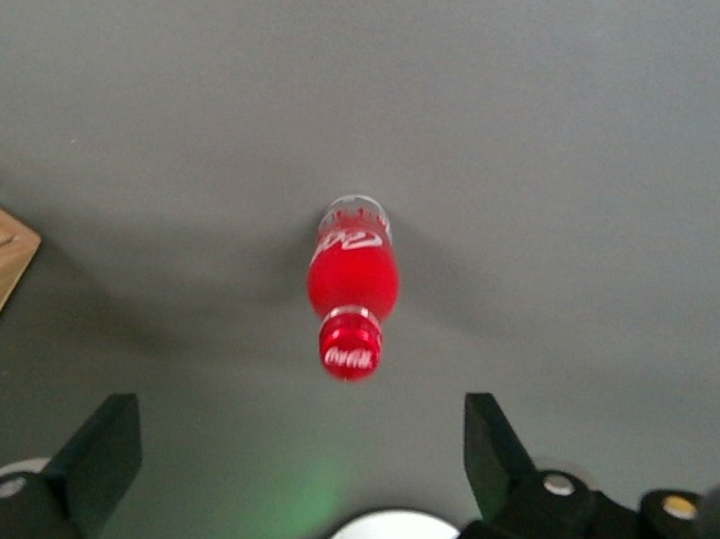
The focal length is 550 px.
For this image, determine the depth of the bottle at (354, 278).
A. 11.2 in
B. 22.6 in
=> A
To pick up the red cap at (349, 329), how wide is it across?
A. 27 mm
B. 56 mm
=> A
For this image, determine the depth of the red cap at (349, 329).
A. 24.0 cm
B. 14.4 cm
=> A
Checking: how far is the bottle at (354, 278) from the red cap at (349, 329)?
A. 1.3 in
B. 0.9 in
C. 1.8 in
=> C
